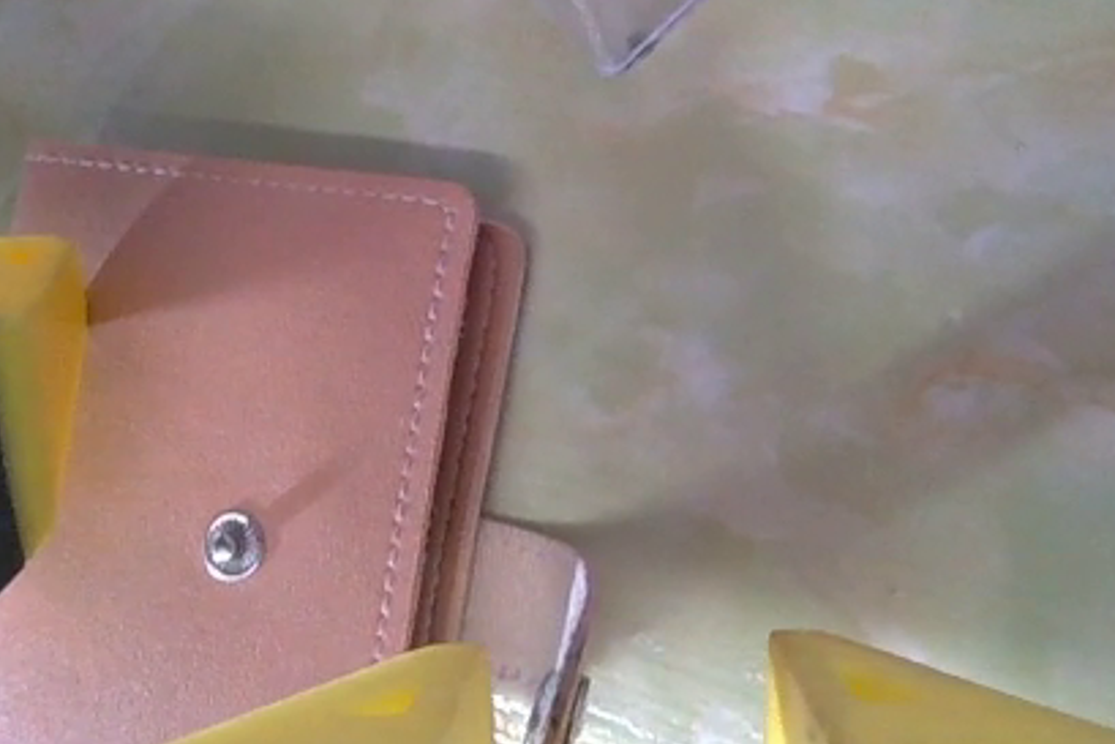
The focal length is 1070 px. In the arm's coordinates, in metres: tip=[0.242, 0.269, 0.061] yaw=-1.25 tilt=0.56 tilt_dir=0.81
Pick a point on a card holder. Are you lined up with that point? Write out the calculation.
Card holder: at (268, 527)
Where the gripper would land: (731, 562)
Offset right in the image ≈ -0.061 m
Offset up in the image ≈ 0.006 m
Image right, in the arm's axes = (cos(yaw), sin(yaw)) = (cos(-1.25), sin(-1.25)) = (0.315, -0.949)
Image up, in the arm's axes = (-sin(yaw), cos(yaw)) = (0.949, 0.315)
Move = offset right × image right + offset up × image up = -0.061 × (0.315, -0.949) + 0.006 × (0.949, 0.315) = (-0.014, 0.060) m
Goal = tip + move = (0.242, 0.269) + (-0.014, 0.060) = (0.228, 0.329) m
Length of the move = √((-0.014)² + 0.060²) = 0.062 m
Lined up (within 0.02 m)? 0.062 ≥ 0.02, so no
